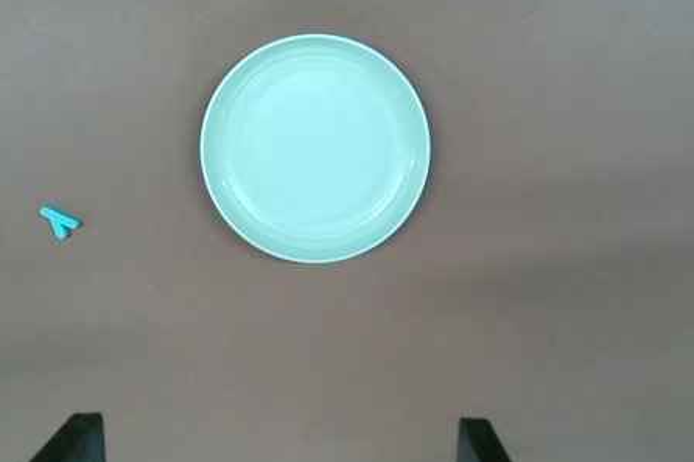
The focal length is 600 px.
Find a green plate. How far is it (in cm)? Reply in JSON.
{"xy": [315, 148], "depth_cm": 53.8}
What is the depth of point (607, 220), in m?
0.559
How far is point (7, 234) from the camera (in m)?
0.557
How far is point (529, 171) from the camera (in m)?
0.549
